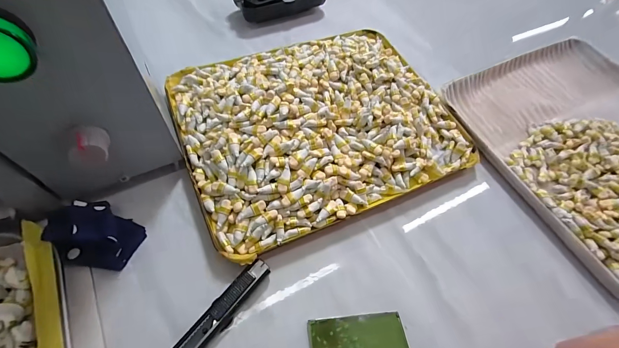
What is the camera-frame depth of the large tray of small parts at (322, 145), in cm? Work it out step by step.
Opposite edges: (197, 202), (441, 97)
Physical size parallel to the image plane ~ 24.3 cm
Size in pixels = sqrt((441 - 197)**2 + (202 - 97)**2) = 266 px
Focal length ~ 300 px
Depth = focal length * physical size / size in pixels = 300 * 24.3 / 266 = 27.4 cm
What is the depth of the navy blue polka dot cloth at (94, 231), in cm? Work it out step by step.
Opposite edges: (41, 235), (146, 235)
Physical size parallel to the image plane ~ 7.5 cm
Size in pixels = 146 - 41 = 105 px
Depth = focal length * physical size / size in pixels = 300 * 7.5 / 105 = 21.4 cm
